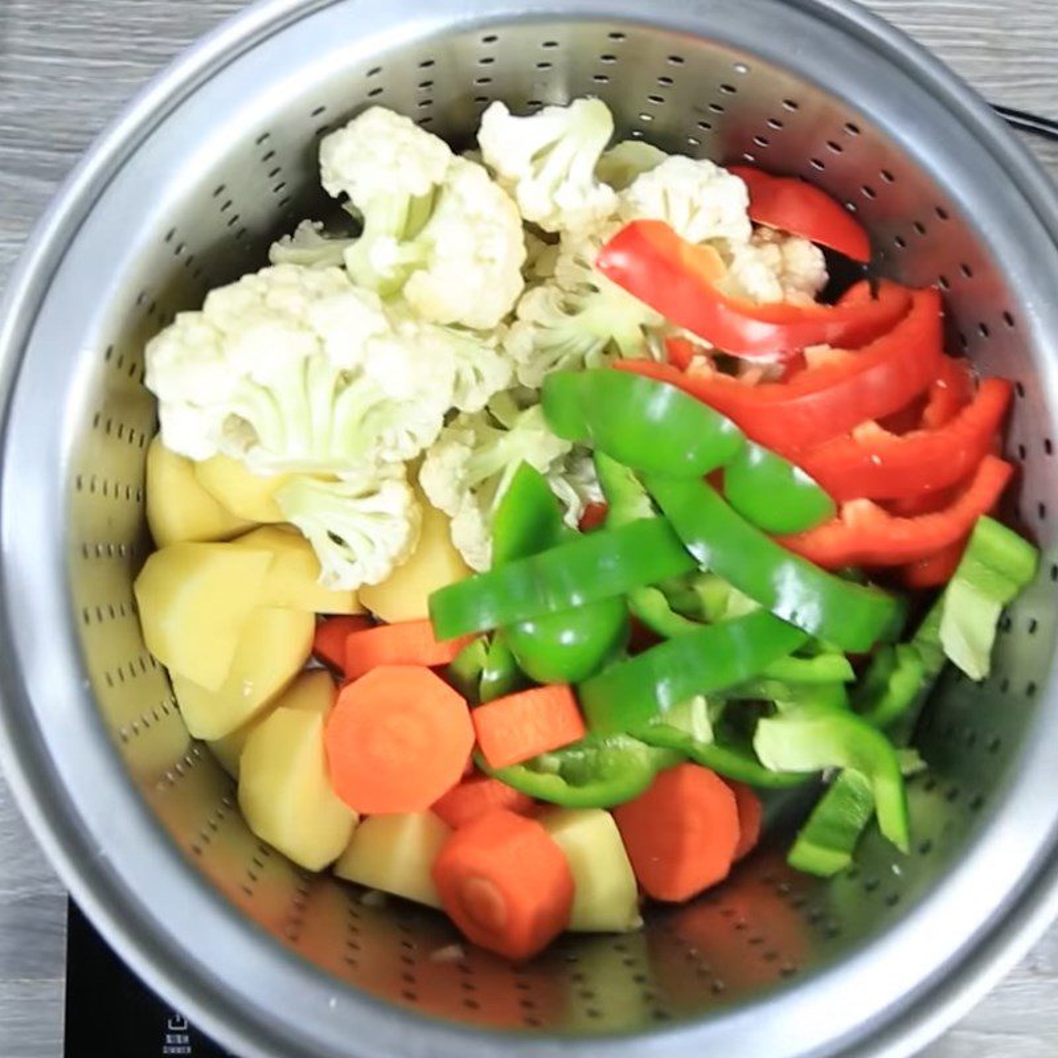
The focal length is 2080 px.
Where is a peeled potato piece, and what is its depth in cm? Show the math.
Position in the image: (294, 790)
Edge pixels: (270, 714), (318, 869)
Size in pixels = sqrt((318 - 270)^2 + (869 - 714)^2) = 162 px
Real size: about 4.2 cm
Depth = focal length * real size / size in pixels = 2080 * 4.2 / 162 = 53.9 cm
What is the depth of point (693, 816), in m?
0.549
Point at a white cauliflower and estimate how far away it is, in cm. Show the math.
Position in the image: (298, 376)
Edge pixels: (147, 365), (451, 386)
Size in pixels = sqrt((451 - 147)^2 + (386 - 365)^2) = 305 px
Real size: about 7.5 cm
Depth = focal length * real size / size in pixels = 2080 * 7.5 / 305 = 51.1 cm
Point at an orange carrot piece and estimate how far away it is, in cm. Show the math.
Position in the image: (505, 884)
Edge pixels: (467, 824), (546, 946)
Size in pixels = sqrt((546 - 467)^2 + (946 - 824)^2) = 145 px
Real size: about 3.7 cm
Depth = focal length * real size / size in pixels = 2080 * 3.7 / 145 = 53.1 cm
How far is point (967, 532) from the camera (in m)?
0.525
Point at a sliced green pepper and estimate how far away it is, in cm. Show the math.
Position in the image: (562, 579)
Edge pixels: (433, 616), (679, 542)
Size in pixels = sqrt((679 - 433)^2 + (616 - 542)^2) = 257 px
Real size: about 6.5 cm
Depth = focal length * real size / size in pixels = 2080 * 6.5 / 257 = 52.6 cm
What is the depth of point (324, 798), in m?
0.540
